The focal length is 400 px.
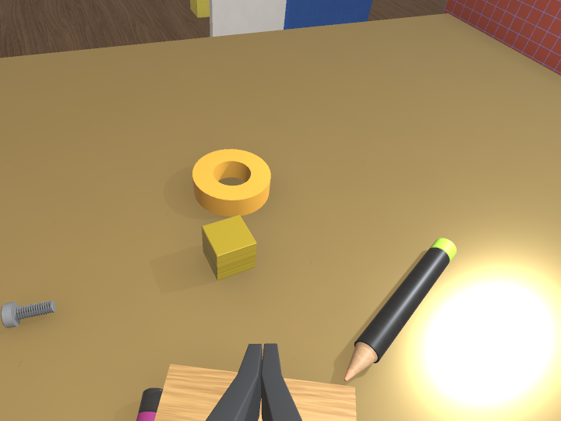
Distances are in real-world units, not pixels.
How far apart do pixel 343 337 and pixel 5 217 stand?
0.875 feet

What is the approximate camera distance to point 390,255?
0.32 meters

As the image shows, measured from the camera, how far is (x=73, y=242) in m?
0.30

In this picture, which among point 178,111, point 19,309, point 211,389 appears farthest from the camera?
point 178,111

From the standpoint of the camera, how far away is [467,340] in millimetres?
274

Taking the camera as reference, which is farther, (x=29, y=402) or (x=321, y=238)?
(x=321, y=238)

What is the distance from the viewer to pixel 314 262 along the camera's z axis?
307 mm

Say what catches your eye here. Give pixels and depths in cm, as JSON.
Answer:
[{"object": "marker", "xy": [400, 307], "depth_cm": 26.6}, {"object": "cube", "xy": [228, 247], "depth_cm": 27.2}, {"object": "bolt", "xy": [18, 313], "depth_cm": 24.5}]

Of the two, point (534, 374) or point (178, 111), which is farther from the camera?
point (178, 111)

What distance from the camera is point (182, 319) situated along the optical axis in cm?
26.4

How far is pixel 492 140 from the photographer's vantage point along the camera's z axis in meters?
0.45

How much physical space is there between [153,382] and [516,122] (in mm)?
485

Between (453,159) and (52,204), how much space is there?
0.38 meters

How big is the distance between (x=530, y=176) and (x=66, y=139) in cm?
46.0

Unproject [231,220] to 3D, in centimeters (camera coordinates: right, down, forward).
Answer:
(-3.6, 0.7, 28.9)

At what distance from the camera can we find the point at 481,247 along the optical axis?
1.100ft

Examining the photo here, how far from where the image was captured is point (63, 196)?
0.33 metres

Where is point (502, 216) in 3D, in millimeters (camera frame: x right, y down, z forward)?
(201, 5, 365)
